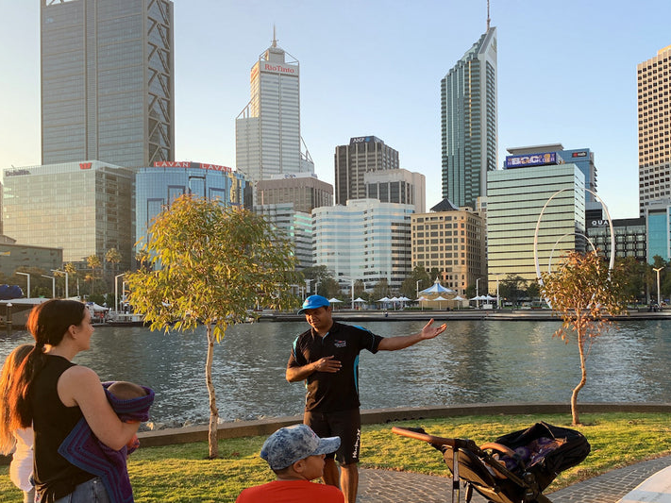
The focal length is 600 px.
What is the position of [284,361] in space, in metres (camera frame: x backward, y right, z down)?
(-38.12, -3.24, 7.01)

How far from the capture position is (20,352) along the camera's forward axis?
13.1 ft

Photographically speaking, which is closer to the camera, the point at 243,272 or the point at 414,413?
the point at 243,272

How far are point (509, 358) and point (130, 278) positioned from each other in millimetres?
31167

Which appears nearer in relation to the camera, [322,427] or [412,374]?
[322,427]

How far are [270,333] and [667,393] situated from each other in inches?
1984

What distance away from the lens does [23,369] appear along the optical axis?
332cm

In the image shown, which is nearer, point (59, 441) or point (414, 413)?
point (59, 441)

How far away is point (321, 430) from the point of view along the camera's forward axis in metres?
6.03

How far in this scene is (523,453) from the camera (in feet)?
15.5

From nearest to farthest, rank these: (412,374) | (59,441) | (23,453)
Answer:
(59,441)
(23,453)
(412,374)

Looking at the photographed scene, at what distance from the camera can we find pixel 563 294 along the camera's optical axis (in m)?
14.2

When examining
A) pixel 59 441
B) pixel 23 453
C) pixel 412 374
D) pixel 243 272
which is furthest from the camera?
pixel 412 374

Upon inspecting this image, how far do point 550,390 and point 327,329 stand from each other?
21.0 metres

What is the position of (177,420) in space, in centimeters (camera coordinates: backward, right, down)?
(-1966, -517, 554)

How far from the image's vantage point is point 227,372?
33.4 m

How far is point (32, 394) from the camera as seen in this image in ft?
10.6

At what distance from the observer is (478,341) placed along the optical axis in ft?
171

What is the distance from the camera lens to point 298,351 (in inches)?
248

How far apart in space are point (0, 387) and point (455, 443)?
3.00 metres

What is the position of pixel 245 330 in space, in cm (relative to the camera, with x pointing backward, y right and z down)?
(-7768, -1160, 1026)

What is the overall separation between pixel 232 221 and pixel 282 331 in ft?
210

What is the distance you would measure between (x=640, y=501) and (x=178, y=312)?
25.0 ft
